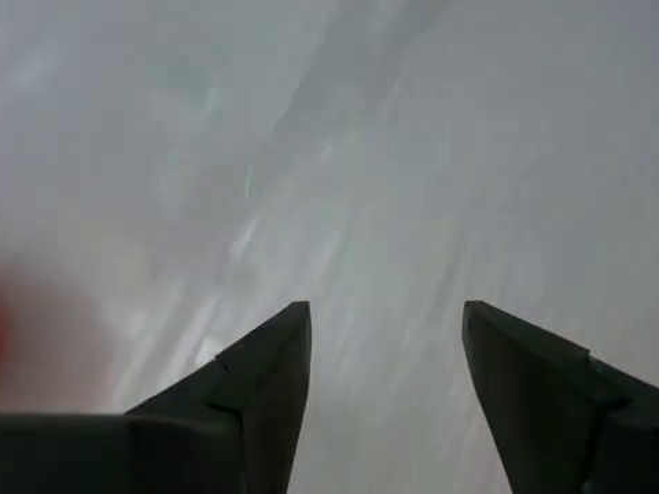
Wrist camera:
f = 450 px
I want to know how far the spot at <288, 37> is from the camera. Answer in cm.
Close to 30.1cm.

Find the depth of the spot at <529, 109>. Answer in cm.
Around 31.8cm.

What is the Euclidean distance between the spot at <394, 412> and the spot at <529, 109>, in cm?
Just about 23.3cm.

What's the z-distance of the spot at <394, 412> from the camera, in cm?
It's about 24.2cm away.

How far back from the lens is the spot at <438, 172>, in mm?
290mm, roughly.

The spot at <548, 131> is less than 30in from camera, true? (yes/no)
Yes

